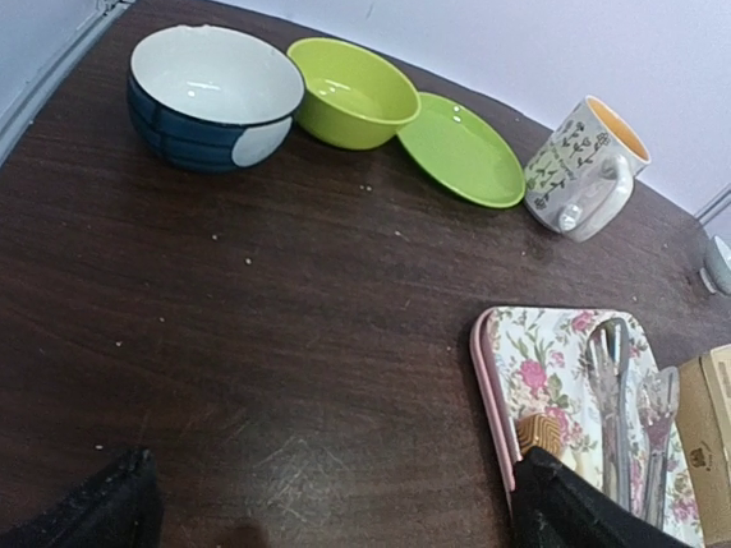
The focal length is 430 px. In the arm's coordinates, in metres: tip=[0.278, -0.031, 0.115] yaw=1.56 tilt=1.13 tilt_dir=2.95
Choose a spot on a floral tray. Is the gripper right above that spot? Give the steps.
Floral tray: at (530, 344)
Where the gripper would land: (254, 506)
Offset right in the image ≈ 0.187 m
Offset up in the image ≈ 0.111 m
Image right, in the arm's axes = (cos(yaw), sin(yaw)) = (cos(1.56), sin(1.56)) = (0.011, 1.000)
Image up, in the arm's axes = (-sin(yaw), cos(yaw)) = (-1.000, 0.011)
Move = offset right × image right + offset up × image up = 0.187 × (0.011, 1.000) + 0.111 × (-1.000, 0.011) = (-0.109, 0.188) m
Goal = tip + move = (0.278, -0.031) + (-0.109, 0.188) = (0.169, 0.157) m
Length of the move = √((-0.109)² + 0.188²) = 0.217 m
Lined up (within 0.02 m)? 0.217 ≥ 0.02, so no
